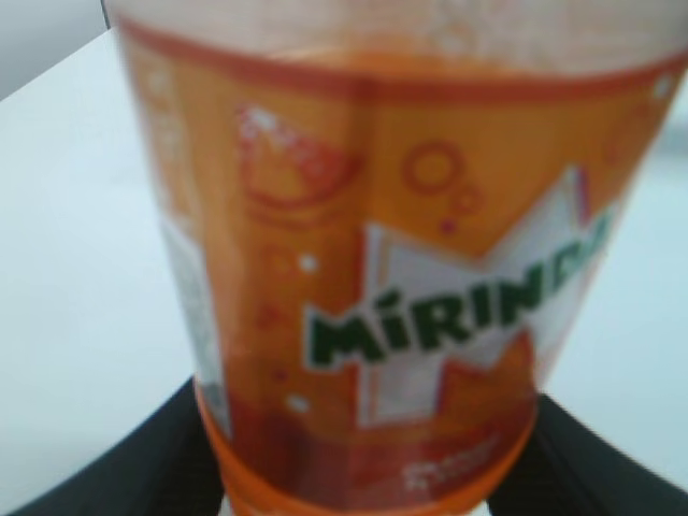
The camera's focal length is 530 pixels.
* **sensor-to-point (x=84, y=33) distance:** 59.8 cm.
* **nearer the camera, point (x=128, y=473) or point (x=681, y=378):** Point (x=128, y=473).
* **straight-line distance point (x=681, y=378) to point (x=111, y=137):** 34.7 cm.
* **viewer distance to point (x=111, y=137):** 35.7 cm.
